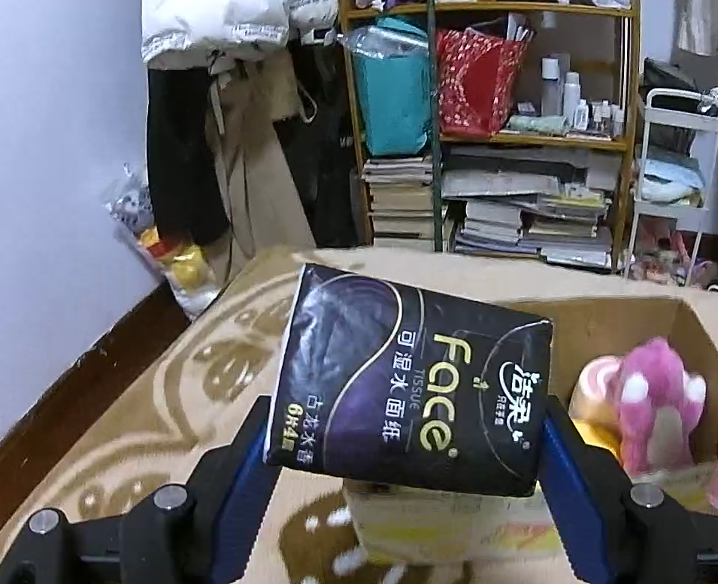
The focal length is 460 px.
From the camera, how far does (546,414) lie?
0.102 metres

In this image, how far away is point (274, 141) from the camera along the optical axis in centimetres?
110.3

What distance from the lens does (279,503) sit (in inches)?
12.77

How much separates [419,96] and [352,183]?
0.320 meters

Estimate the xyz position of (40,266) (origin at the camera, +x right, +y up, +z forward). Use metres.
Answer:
(-0.798, 0.060, 0.959)

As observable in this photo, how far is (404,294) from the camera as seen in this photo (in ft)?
0.348

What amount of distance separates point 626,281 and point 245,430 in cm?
56.4

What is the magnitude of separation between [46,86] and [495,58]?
1.082 metres

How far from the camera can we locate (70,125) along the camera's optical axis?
3.135ft

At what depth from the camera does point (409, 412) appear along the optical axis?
3.87 inches

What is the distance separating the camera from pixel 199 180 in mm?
1056

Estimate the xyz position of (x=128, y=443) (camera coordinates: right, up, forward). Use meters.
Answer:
(-0.230, -0.148, 0.401)

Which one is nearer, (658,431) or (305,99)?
(658,431)

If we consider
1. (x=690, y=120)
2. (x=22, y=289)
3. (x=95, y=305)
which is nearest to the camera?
(x=690, y=120)

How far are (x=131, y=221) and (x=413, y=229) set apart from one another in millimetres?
735

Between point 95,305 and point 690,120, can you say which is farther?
point 95,305

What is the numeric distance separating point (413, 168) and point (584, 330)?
84.5 cm

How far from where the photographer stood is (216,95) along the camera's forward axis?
0.980 meters

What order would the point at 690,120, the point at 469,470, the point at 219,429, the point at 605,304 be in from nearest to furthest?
1. the point at 469,470
2. the point at 605,304
3. the point at 219,429
4. the point at 690,120

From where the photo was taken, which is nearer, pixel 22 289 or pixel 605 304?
pixel 605 304

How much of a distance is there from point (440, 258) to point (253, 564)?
0.442 meters

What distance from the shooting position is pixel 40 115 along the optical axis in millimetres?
873

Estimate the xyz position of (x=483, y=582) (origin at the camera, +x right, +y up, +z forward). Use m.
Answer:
(0.078, -0.194, 0.258)
